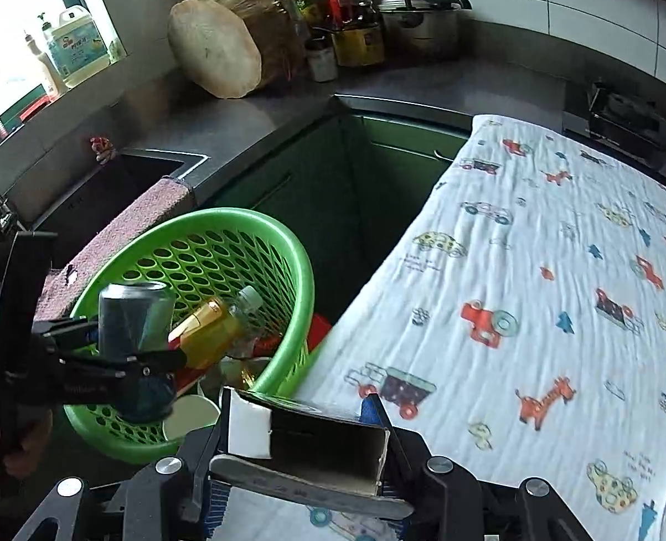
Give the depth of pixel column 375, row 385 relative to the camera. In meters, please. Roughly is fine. 0.21 m
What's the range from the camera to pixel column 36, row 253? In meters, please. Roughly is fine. 0.14 m
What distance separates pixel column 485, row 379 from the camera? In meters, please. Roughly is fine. 0.20 m
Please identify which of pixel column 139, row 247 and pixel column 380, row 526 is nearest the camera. Pixel column 380, row 526
